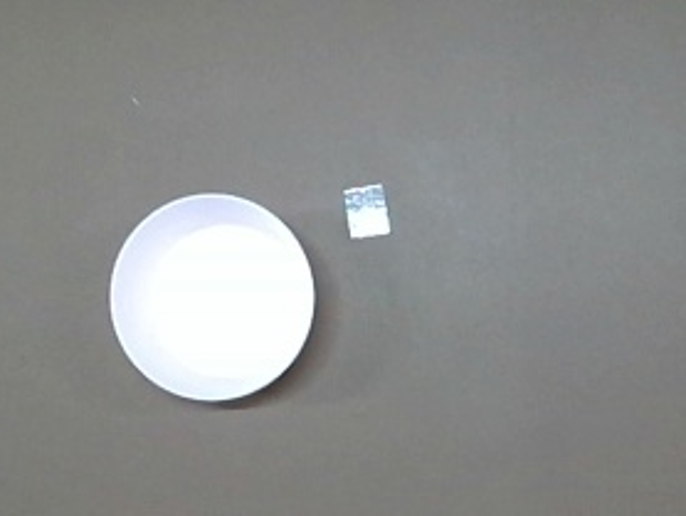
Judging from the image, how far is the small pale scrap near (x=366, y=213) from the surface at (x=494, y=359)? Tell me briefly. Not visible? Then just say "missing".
~119 millimetres

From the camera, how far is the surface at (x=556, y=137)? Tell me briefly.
Roughly 589 millimetres from the viewpoint.

